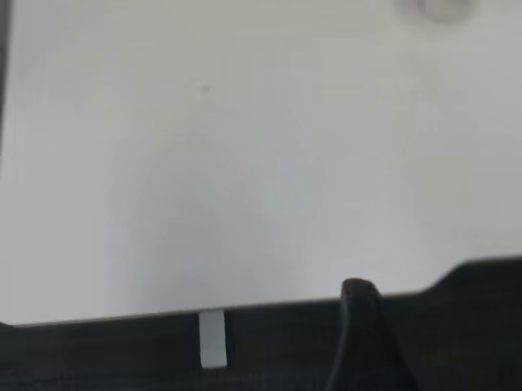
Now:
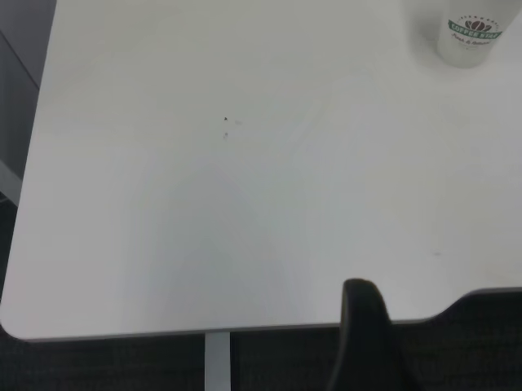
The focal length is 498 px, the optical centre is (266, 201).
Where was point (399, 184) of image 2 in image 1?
[384, 152]
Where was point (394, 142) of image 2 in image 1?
[378, 107]
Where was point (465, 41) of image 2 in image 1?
out of view
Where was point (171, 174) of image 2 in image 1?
[149, 151]
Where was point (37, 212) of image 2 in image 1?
[12, 196]
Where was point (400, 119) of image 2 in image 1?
[383, 83]
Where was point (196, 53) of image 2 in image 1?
[168, 19]
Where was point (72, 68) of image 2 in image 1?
[38, 40]
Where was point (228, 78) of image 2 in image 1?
[204, 46]
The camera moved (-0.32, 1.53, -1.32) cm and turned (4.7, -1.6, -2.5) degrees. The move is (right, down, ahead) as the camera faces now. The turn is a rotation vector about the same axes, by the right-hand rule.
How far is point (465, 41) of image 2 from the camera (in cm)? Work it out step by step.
Same point in image 1: out of view, so can't triangulate
Depth by eye ≈ 54.9 cm
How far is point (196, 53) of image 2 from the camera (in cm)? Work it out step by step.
Same point in image 1: (168, 19)
Lens distortion: small
Corrected for the turn = (168, 19) rotated by (-4.7, 1.6, 2.5) degrees = (192, 61)
Disparity in y = 61 − 53 = 8 px, too small to triangulate
Depth by eye ≈ 61.4 cm
